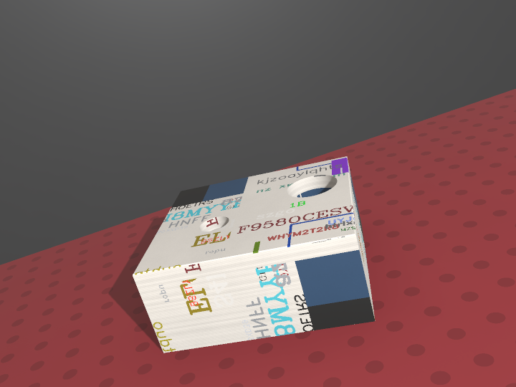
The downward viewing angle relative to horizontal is 22°.
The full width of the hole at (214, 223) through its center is 18 millimeters.
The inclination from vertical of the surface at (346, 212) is 90°.
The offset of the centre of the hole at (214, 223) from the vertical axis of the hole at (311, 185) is 62 millimeters.
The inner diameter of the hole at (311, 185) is 30 millimeters.
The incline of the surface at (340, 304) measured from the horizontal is 90°.
